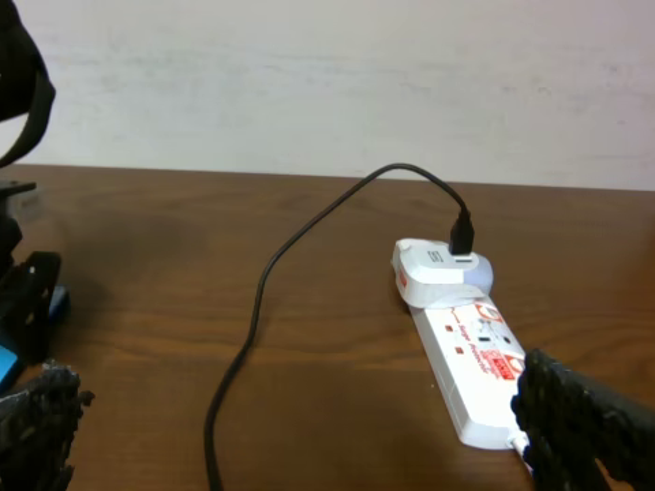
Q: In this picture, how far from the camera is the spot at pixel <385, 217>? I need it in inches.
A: Estimated at 20.7 inches.
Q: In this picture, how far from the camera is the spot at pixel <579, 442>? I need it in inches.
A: Estimated at 3.3 inches.
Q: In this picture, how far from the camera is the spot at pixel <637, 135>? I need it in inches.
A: Estimated at 24.3 inches.
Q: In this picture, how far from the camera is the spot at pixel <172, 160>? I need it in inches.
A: Estimated at 23.1 inches.
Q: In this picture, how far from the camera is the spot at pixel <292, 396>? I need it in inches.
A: Estimated at 11.6 inches.
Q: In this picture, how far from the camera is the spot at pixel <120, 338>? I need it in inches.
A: Estimated at 12.6 inches.
